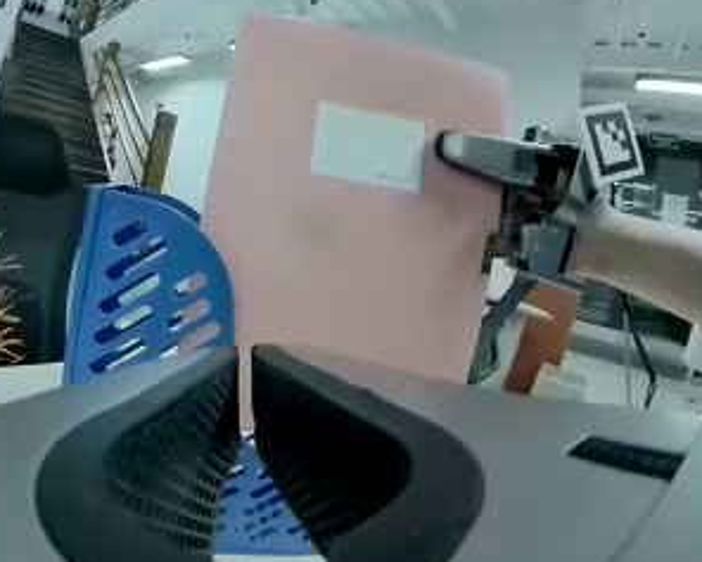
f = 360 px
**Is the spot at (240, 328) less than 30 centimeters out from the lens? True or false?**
True

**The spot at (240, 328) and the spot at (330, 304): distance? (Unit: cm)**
6.8 centimeters

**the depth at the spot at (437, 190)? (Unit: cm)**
28.7 centimeters

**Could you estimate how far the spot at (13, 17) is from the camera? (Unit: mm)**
1392 millimeters

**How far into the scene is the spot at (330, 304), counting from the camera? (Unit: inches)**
10.8 inches

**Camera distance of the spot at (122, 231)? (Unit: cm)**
20.3 centimeters

